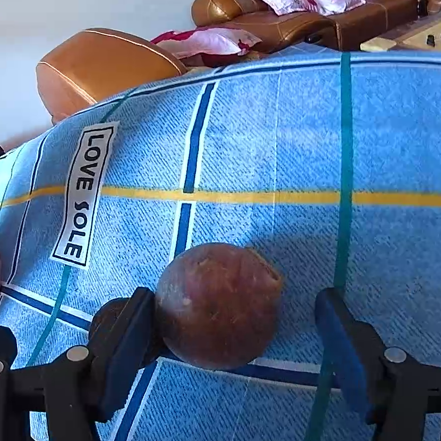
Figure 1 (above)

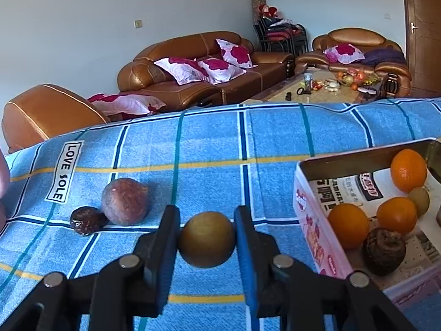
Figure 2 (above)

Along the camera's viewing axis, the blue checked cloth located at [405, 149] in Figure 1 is 125 millimeters out.
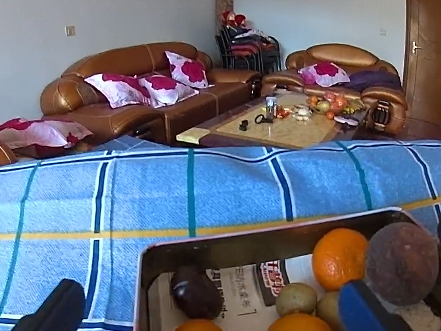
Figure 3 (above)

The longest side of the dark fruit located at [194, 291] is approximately 40 millimeters.
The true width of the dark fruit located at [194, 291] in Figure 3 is 28 millimeters.
